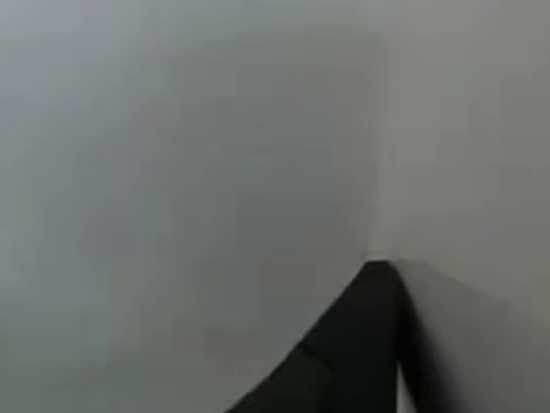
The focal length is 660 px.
the spot at pixel (x=340, y=346) compared to the spot at pixel (x=64, y=307), nearer	the spot at pixel (x=340, y=346)
est. distance the spot at pixel (x=240, y=234) to the white wall located at (x=193, y=111)	1.0 inches
the spot at pixel (x=152, y=64)–the spot at pixel (x=340, y=346) distance	2.5 inches
the white wall located at (x=193, y=111) z-depth	4.6 inches
camera range to the spot at pixel (x=152, y=64)	4.5 inches
the spot at pixel (x=23, y=277) distance from lens	5.0 inches
depth at the spot at pixel (x=364, y=242)	5.0 inches
